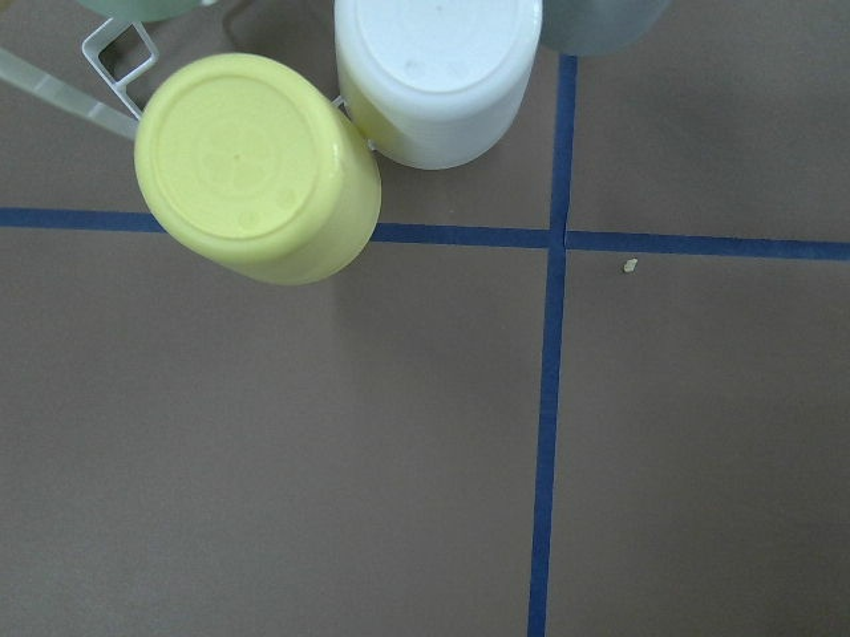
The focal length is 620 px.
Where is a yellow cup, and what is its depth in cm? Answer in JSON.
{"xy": [258, 175], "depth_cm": 16.9}
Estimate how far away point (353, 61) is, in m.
0.17
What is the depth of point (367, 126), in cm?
21.7
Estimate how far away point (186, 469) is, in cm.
33.3
